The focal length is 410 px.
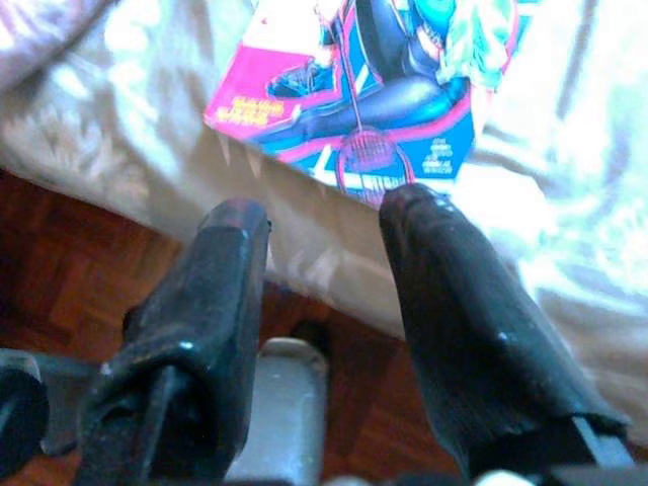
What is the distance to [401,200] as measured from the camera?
0.090 m

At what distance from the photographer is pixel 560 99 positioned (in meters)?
0.230

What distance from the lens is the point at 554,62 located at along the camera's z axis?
0.230m

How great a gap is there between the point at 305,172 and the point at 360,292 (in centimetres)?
8.7

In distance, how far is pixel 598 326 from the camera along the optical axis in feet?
0.773

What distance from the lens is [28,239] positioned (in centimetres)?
81.8

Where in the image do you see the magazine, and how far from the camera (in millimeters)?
[390,81], 229 millimeters

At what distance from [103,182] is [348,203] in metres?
0.177

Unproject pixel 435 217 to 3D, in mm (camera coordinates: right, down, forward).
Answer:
(21, -4, 74)

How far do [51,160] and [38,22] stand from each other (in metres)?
0.088

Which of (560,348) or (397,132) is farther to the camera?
(397,132)

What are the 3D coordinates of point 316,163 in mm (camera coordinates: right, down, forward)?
(-3, -42, 231)

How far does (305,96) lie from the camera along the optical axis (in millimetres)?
233

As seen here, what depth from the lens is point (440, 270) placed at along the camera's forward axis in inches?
2.58

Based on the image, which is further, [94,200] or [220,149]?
[94,200]

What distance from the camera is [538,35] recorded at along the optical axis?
0.756ft

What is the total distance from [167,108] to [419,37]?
0.157 m

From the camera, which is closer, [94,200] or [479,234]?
[479,234]
